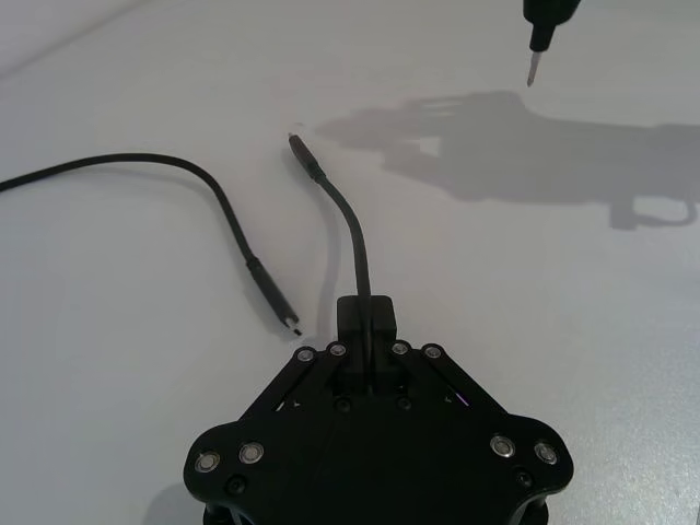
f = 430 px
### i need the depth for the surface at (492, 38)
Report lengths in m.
It's 0.367 meters away.

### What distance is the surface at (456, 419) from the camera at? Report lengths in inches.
4.1 inches, roughly.

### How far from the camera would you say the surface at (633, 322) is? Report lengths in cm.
Somewhere near 18.3 centimeters.

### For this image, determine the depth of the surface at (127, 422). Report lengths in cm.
Looks like 16.1 centimeters.

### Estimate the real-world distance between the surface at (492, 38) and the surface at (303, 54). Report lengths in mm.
About 163 millimeters apart.

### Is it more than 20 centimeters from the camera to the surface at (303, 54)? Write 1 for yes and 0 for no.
1

